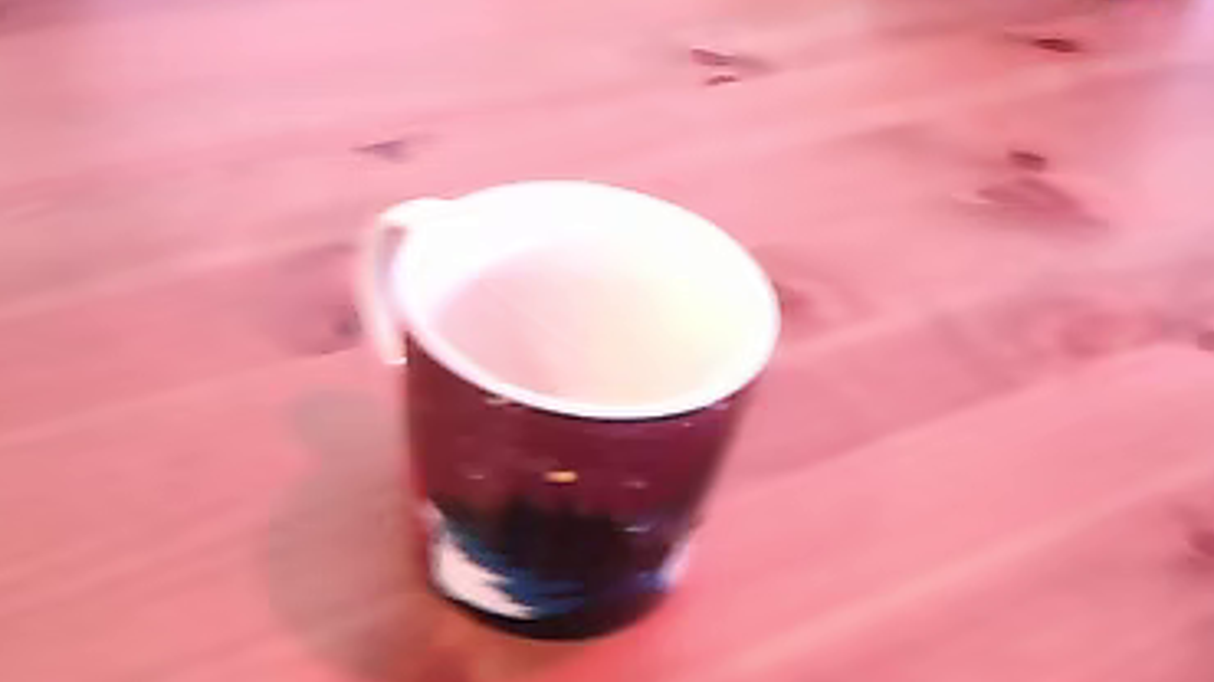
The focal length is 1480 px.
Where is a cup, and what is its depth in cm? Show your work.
Pixel: (575, 329)
Endpoints: (567, 185), (567, 634)
Apparent span = 634 - 185 = 449 px
Real span ≈ 10.6 cm
Distance = focal length * real span / apparent span = 1480 * 10.6 / 449 = 34.9 cm
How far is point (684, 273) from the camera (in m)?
0.347
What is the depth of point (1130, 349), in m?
0.484
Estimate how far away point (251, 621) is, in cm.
34.0
